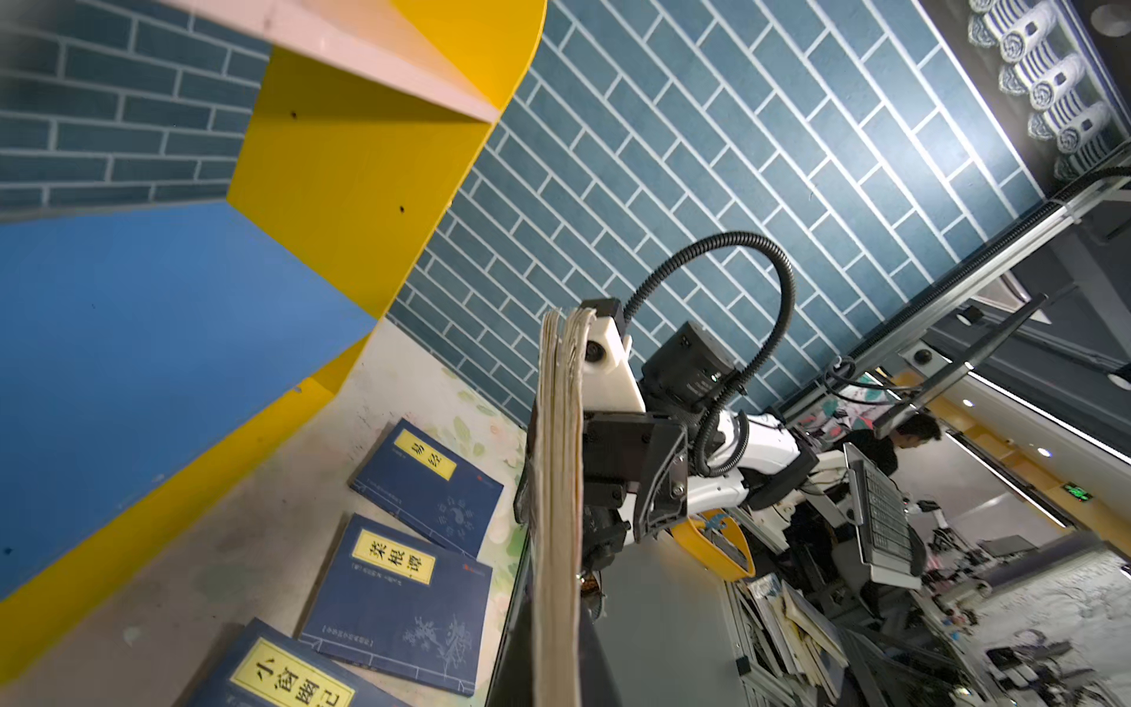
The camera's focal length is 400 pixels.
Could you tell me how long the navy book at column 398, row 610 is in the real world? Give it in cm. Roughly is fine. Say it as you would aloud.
nineteen centimetres

